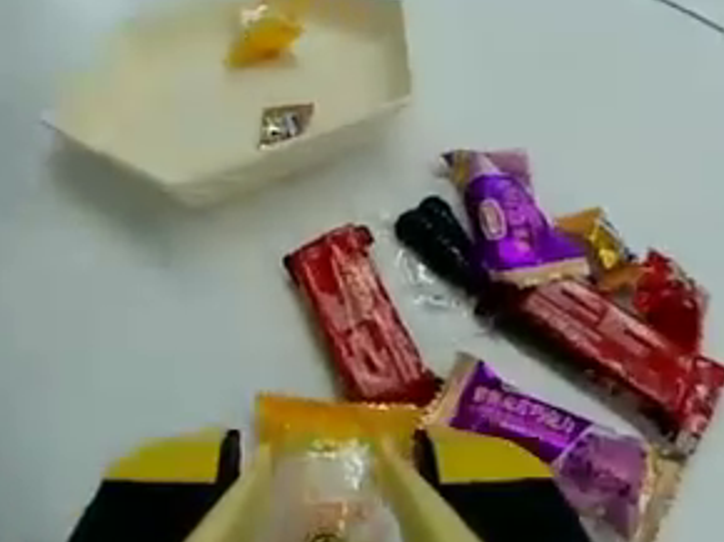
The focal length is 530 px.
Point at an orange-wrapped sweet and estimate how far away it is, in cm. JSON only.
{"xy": [265, 36], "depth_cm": 31.6}
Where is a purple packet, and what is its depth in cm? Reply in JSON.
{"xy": [508, 218], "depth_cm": 19.4}
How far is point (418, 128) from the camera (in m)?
0.271
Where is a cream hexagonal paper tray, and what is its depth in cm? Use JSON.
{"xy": [151, 128], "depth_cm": 28.7}
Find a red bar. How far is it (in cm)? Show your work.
Pixel: (348, 310)
Opposite edges: (323, 342), (396, 309)
Size in pixels = √((396 − 323)² + (342 − 309)²) = 80 px
Real size ≈ 2.7 cm
Distance from the camera = focal length × real size / size in pixels = 530 × 2.7 / 80 = 17.9 cm
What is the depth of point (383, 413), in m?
0.152
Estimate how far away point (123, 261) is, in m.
0.224
